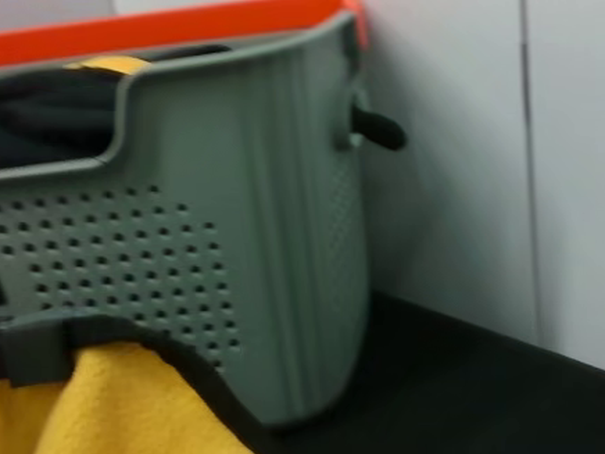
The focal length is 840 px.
what is distance of pixel 15,210 to the camera
(in inches)
=> approximately 15.0 in
Pixel 15,210 and pixel 551,371: distance in inches?
=> approximately 11.1 in
How far is pixel 551,371 from where the picture was taken in inches?
=> approximately 17.5 in
How far away from the viewer does pixel 589,38 sit in inches?
=> approximately 17.3 in
Give me the depth of pixel 214,331. (in inches)
=> approximately 15.8 in
What's the depth to pixel 279,321 in inches?
=> approximately 15.7 in
Not the pixel distance, the real one: how far is pixel 279,321 from pixel 172,164 in inches?
=> approximately 3.6 in
Find the real distance, not the image one, between pixel 57,281 and pixel 214,331. (in inches)
=> approximately 3.0 in
